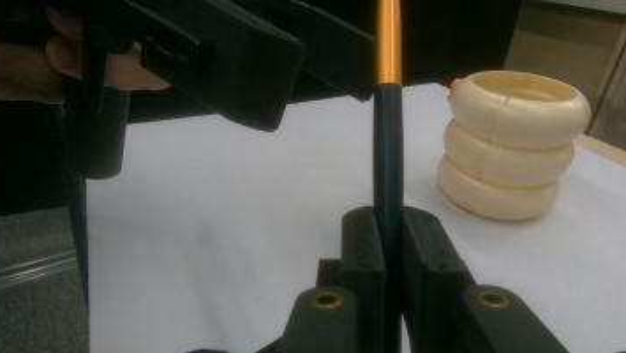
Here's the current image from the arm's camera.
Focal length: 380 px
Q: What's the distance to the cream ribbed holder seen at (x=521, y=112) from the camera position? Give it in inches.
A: 10.3 in.
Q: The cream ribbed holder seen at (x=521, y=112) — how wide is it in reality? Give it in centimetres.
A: 9.4 cm.
